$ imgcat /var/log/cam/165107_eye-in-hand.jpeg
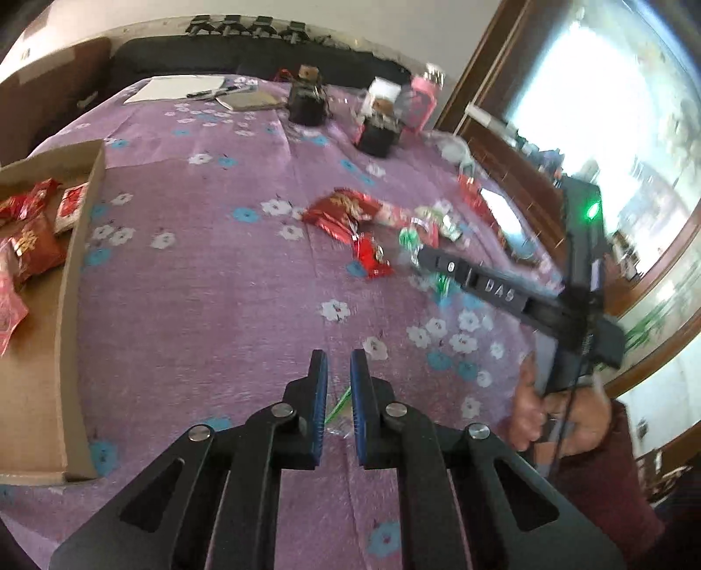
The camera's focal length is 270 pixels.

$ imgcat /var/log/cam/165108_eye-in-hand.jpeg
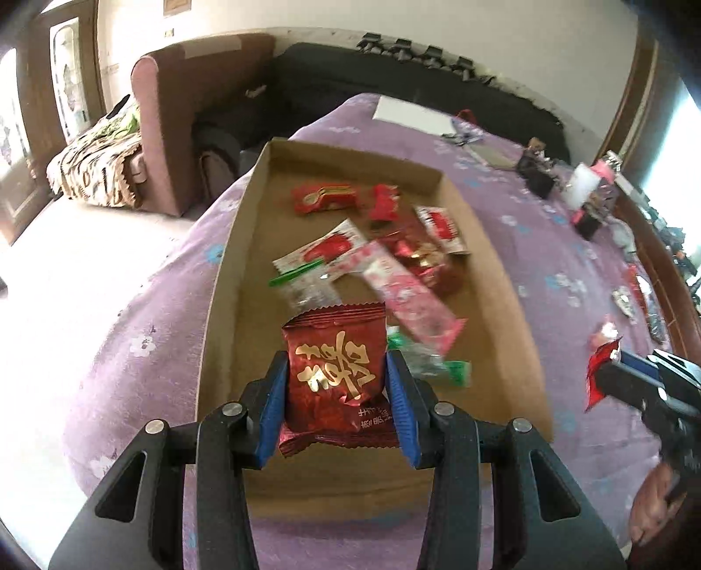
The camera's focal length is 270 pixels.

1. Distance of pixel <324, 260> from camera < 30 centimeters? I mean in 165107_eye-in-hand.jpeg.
Yep
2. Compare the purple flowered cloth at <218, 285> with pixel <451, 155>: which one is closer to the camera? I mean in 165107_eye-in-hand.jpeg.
purple flowered cloth at <218, 285>
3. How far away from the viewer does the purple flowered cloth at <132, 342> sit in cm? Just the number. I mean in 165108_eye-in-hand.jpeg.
13.8
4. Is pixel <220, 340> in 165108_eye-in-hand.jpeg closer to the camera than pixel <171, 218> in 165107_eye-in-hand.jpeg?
Yep
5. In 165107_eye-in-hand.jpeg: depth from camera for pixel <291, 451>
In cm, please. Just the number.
6.5
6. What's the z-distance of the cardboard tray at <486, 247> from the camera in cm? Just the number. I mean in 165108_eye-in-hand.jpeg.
20.9
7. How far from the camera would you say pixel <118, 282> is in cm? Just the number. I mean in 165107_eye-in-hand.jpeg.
13.6
